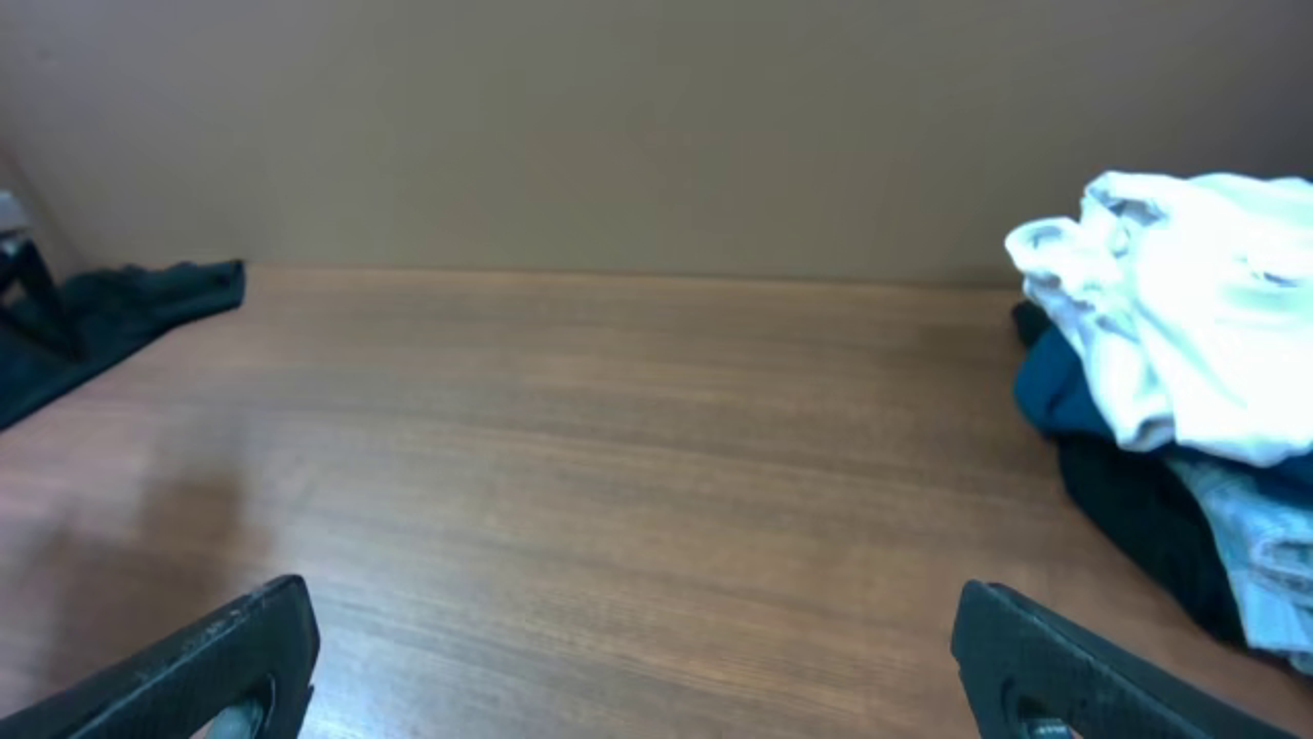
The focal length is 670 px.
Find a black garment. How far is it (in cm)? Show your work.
Pixel: (1137, 501)
Edge pixels: (1073, 436), (1232, 596)
Apparent size = √((1232 - 1073)² + (596 - 436)²) = 226 px
Real size ≈ 10.5 cm
Depth = focal length · real size / apparent size = 670 · 10.5 / 226 = 31.1 cm
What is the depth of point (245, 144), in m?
0.684
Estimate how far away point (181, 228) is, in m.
0.795
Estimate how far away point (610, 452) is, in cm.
44.0
